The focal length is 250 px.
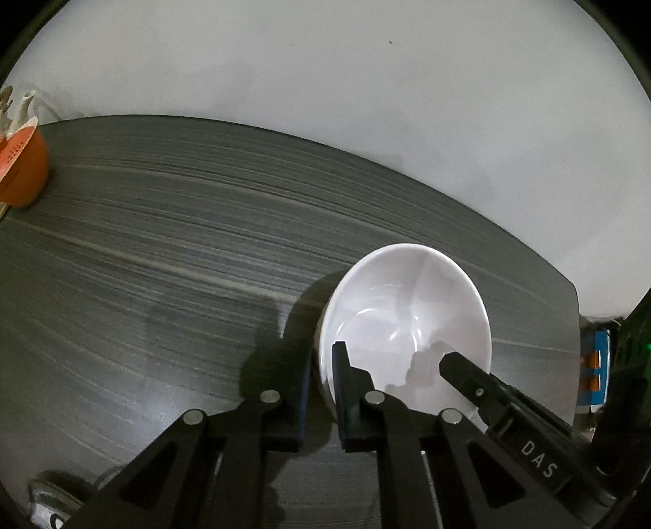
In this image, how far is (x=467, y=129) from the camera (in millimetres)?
184

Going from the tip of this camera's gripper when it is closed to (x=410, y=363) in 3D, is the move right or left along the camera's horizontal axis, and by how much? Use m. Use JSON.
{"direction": "right", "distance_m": 0.058}

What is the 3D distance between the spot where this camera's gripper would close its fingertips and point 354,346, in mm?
26

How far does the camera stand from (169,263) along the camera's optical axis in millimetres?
157

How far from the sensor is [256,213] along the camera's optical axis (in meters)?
0.19

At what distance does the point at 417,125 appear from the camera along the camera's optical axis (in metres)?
0.20

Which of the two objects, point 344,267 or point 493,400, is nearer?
point 493,400

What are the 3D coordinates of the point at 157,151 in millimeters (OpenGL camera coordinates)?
(-157, 123, -178)

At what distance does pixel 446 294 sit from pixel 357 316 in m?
0.06

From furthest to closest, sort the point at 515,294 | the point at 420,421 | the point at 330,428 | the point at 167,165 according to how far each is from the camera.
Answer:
the point at 515,294 > the point at 167,165 > the point at 330,428 > the point at 420,421

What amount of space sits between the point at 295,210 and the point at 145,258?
4.90 inches

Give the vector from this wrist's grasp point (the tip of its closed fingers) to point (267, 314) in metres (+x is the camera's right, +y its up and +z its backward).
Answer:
(-0.037, 0.011, -0.038)

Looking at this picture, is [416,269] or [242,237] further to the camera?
[242,237]

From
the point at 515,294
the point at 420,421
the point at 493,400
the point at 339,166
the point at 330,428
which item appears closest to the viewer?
the point at 420,421

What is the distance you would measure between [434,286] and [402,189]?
14.0 centimetres

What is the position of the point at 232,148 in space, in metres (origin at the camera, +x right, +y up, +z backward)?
(-0.084, 0.122, -0.199)

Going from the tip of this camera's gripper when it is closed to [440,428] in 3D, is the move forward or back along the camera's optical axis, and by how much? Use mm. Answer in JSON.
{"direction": "back", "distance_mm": 71}

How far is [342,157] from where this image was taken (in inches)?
9.08

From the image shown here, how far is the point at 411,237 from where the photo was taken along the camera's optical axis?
22.4cm

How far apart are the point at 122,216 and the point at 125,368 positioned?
0.394ft

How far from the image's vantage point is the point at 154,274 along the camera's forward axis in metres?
0.15

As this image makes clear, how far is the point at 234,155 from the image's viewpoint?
19.8cm

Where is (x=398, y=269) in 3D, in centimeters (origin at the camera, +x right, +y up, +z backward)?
(4.3, 0.6, -13.9)

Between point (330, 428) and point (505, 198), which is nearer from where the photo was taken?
point (330, 428)

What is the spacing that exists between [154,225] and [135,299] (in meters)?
0.06

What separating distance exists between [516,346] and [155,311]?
36.9cm

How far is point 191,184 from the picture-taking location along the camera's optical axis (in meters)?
0.18
